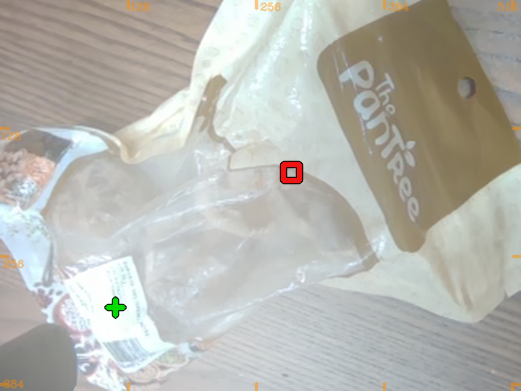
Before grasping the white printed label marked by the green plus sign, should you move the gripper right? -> No.
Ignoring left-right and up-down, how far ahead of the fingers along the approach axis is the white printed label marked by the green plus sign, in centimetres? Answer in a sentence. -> It's 8.3 cm.
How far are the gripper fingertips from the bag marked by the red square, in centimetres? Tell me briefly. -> Around 8.3 cm, I'd say.
